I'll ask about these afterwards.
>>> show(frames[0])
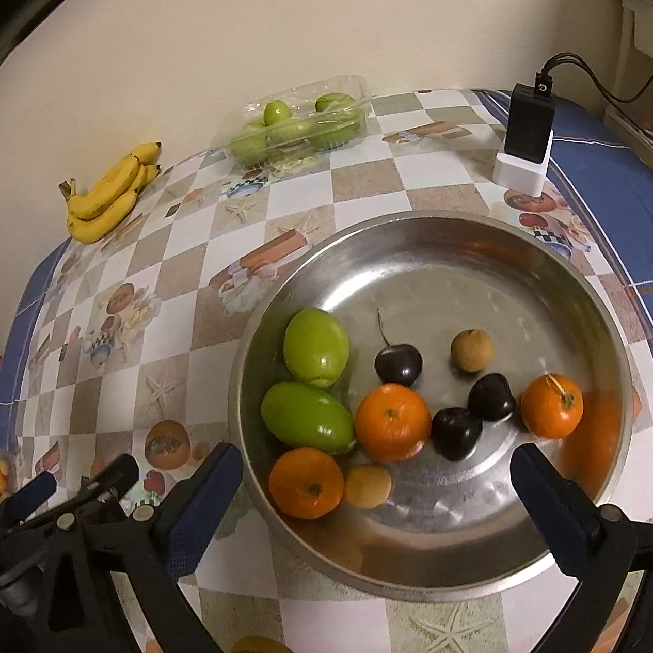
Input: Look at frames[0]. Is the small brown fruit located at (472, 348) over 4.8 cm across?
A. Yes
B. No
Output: B
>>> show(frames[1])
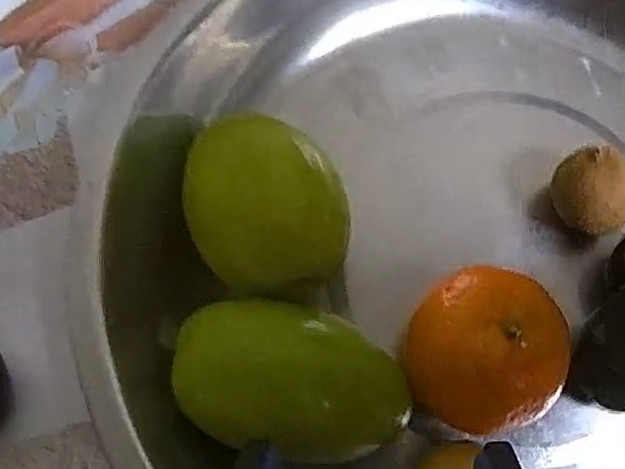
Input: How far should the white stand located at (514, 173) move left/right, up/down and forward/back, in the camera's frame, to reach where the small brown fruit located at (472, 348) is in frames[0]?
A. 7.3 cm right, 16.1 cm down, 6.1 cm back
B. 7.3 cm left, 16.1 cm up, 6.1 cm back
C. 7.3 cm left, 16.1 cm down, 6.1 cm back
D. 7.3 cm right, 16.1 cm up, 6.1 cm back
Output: C
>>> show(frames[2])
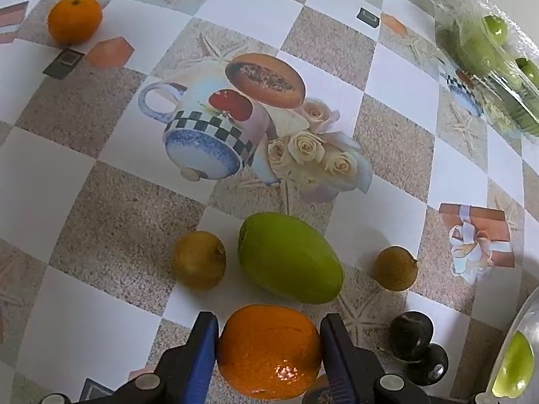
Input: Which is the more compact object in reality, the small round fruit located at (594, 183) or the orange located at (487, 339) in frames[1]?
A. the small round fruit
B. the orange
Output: A
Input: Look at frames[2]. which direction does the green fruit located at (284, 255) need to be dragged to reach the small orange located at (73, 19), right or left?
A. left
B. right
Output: A
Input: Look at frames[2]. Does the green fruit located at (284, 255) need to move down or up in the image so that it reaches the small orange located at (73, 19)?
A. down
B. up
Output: B
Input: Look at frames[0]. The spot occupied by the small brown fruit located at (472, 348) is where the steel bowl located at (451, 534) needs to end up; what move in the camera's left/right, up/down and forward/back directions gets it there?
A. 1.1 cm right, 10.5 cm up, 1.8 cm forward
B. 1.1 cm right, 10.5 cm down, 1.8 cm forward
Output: A
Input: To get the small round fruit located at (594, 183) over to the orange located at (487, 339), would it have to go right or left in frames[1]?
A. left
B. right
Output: A
